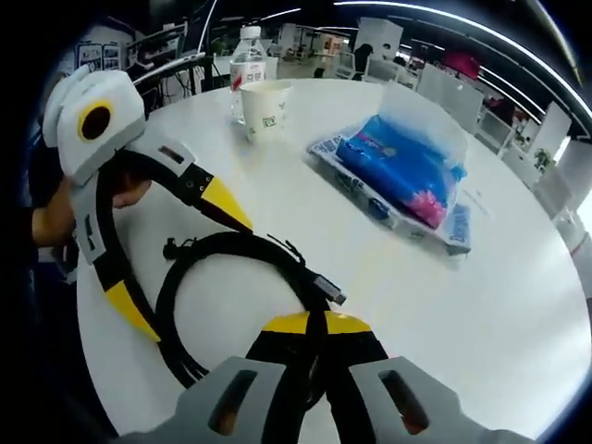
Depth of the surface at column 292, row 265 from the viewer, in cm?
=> ~14.6 cm
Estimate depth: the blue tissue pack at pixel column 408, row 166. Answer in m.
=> ~0.174 m
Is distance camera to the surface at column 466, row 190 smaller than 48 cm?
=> Yes
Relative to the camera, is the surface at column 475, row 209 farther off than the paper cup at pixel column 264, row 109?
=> Yes
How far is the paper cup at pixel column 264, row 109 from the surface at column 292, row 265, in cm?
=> ~18.8 cm
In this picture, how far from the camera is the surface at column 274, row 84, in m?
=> ~0.223 m
